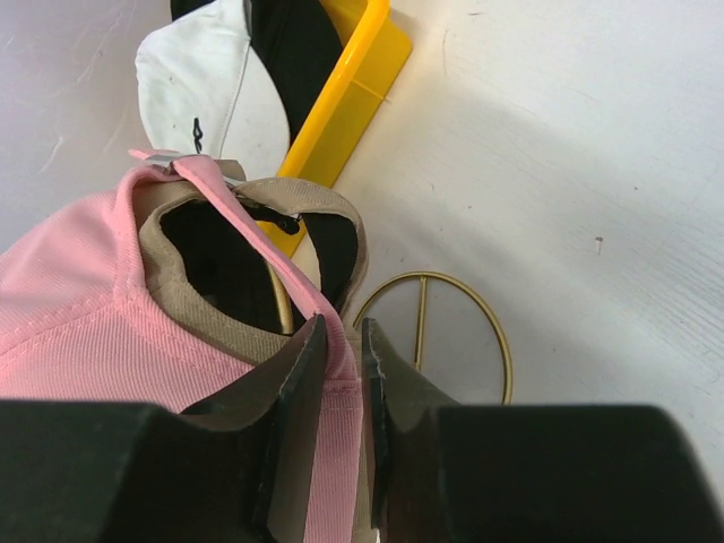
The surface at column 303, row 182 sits 0.164 metres from the camera.
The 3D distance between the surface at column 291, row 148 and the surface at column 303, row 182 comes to 0.205 metres.
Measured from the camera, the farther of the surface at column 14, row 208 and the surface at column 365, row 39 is the surface at column 14, row 208.
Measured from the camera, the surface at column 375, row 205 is 0.373 metres away.
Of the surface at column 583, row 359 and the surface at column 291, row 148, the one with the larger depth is the surface at column 291, row 148.
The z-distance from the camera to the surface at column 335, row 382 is 0.139 metres.
